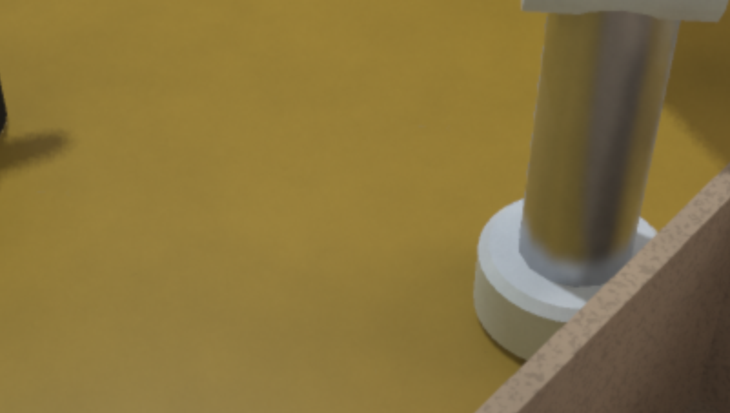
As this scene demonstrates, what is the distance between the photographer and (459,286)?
0.575 metres

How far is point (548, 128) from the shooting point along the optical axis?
1.597 ft

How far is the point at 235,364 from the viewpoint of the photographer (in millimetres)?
540

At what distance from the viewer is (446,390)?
1.748 feet

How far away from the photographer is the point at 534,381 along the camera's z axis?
1.249ft
